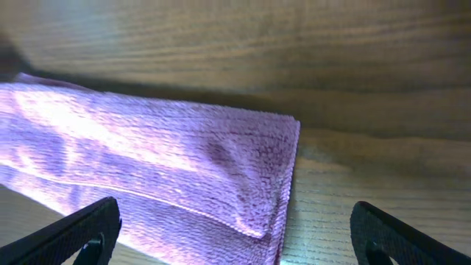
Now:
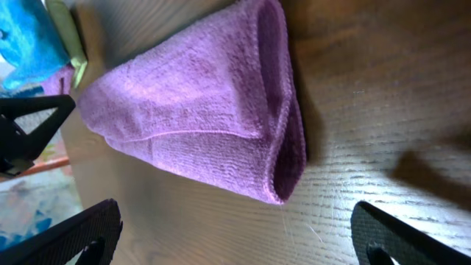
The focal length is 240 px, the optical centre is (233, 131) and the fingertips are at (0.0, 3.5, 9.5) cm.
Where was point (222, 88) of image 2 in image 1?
[229, 178]
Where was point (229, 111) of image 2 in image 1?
[225, 199]
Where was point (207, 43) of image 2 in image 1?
[241, 140]
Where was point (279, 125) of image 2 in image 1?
[277, 227]
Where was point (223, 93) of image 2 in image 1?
[226, 181]
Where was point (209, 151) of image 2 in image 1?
[190, 231]
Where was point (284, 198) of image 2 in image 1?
out of view
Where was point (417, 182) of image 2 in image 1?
out of view
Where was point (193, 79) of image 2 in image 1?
[199, 159]
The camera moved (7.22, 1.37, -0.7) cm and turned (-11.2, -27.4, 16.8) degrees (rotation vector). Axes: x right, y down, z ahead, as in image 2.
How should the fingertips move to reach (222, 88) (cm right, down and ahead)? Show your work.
In image 1: (229, 178)
Lens distortion: small
Corrected for the turn = (229, 178) rotated by (11.2, 27.4, -16.8) degrees = (359, 114)
Shift in x = 359 - 222 = 137 px
Pixels from centre = 359 - 233 = 126 px
Depth = (focal length * move right - pixels from centre * move ahead) / shift = (240 * 7.22 - 126 * (-0.7)) / 137 = (1732.8 - (-88.2)) / 137 = 1821 / 137 = 13.3 cm
Right of the camera = (x - centre x) * depth / focal length = (222 - 233) * 13.3 / 240 = -0.6 cm
Down from the camera = (y - centre y) * depth / focal length = (88 - 131) * 13.3 / 240 = -2.4 cm
From the fingertips = (right, down, depth) - fingertips = (-0.6, -2.4, 13.3) - (0.0, 3.5, 9.5) = (-0.6, -5.9, 3.8) cm
Would the fingertips close on that exact spot? no
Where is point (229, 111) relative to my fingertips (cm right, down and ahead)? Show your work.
In image 1: (225, 199)
Lens distortion: small
Corrected for the turn = (225, 199) rotated by (11.2, 27.4, -16.8) degrees = (360, 137)
Shift in x = 360 - 229 = 131 px
Pixels from centre = 360 - 233 = 127 px
Depth = (focal length * move right - pixels from centre * move ahead) / shift = (240 * 7.22 - 127 * (-0.7)) / 131 = (1732.8 - (-88.9)) / 131 = 1821.7 / 131 = 13.9 cm
Right of the camera = (x - centre x) * depth / focal length = (229 - 233) * 13.9 / 240 = -0.2 cm
Down from the camera = (y - centre y) * depth / focal length = (111 - 131) * 13.9 / 240 = -1.2 cm
From the fingertips = (right, down, depth) - fingertips = (-0.2, -1.2, 13.9) - (0.0, 3.5, 9.5) = (-0.2, -4.7, 4.4) cm
Would the fingertips close on that exact spot? no
